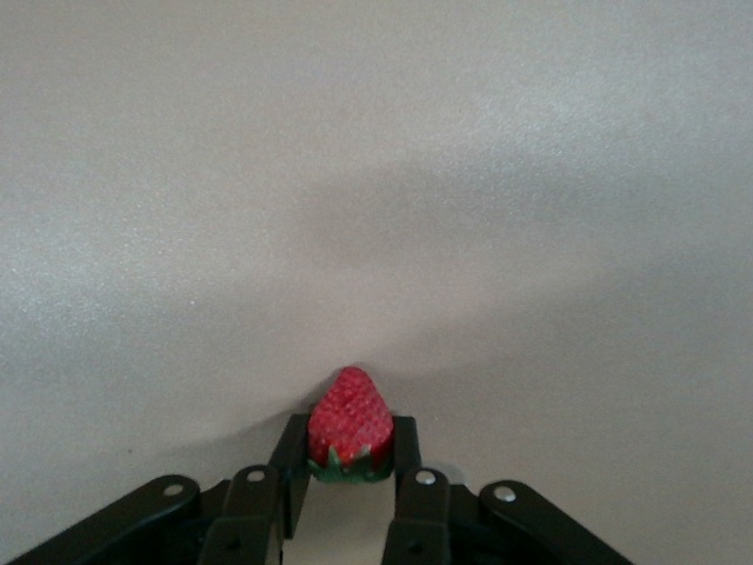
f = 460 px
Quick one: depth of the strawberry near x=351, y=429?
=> 14.0 centimeters from the camera.
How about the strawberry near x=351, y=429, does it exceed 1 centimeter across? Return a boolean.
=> True
